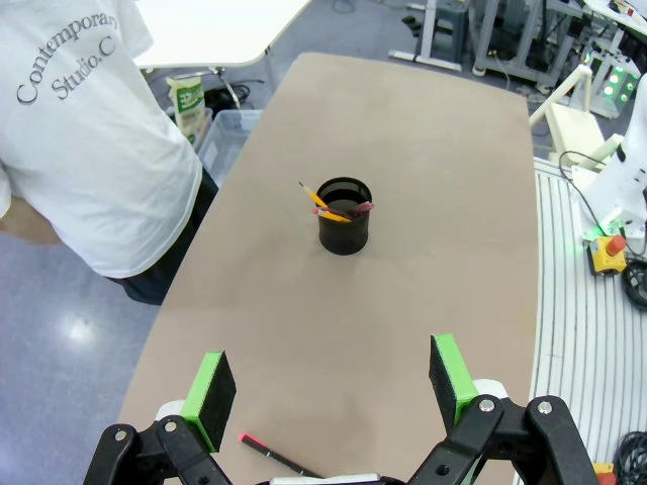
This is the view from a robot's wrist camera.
Range to the spot at pixel x=529, y=91?
Answer:
2.15 m.
Checking: how far is the spot at pixel x=397, y=104 from my camera right now?
Answer:
Its depth is about 0.77 m.
I need to know which is nearer the camera, the spot at pixel x=291, y=43 or the spot at pixel x=500, y=83.
Answer:
The spot at pixel x=500, y=83 is nearer.
